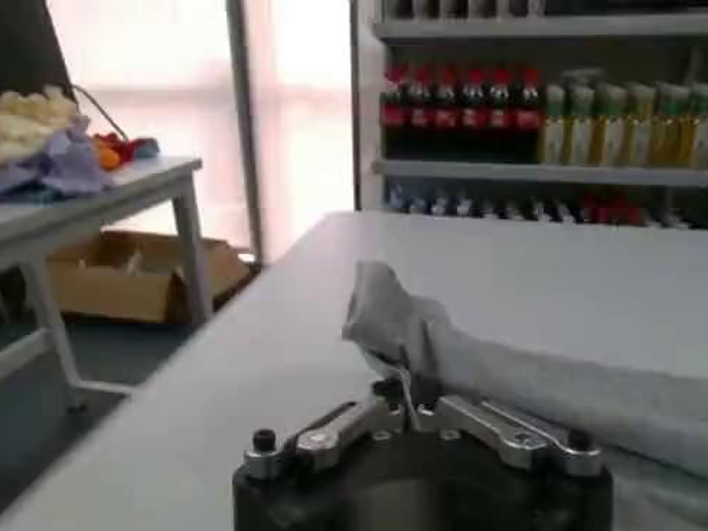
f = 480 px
The photo places pixel column 694, row 189 at a depth of 124 centimeters.
The photo places pixel column 193, row 448 at a depth of 25 centimeters.
The photo places pixel column 512, row 93 at a depth of 123 centimeters.
